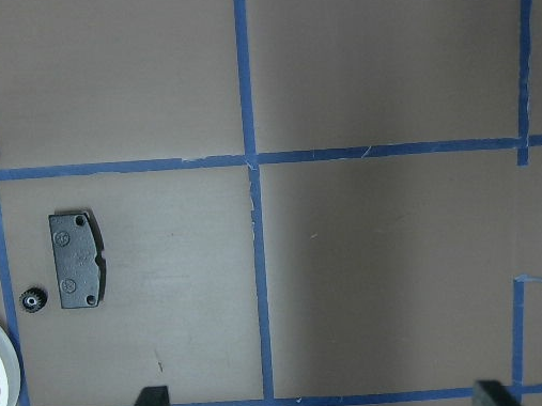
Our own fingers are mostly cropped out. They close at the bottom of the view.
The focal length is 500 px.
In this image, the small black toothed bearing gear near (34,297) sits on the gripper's left.
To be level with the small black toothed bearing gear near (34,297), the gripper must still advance twenty-nine centimetres.
